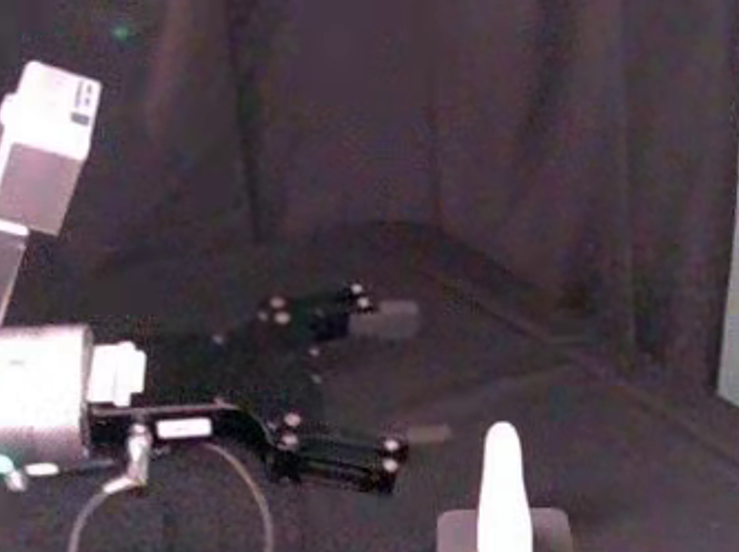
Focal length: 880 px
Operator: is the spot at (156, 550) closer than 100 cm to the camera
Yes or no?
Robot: Yes.
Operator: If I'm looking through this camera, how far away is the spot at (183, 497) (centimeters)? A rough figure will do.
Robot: Approximately 52 cm.
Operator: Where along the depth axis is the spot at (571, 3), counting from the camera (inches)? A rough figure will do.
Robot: Approximately 33 in.
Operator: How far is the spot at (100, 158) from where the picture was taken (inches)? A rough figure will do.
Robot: Approximately 32 in.
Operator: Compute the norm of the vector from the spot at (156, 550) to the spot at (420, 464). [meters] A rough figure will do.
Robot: Approximately 0.15 m.
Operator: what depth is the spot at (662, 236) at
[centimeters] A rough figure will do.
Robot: Approximately 91 cm.
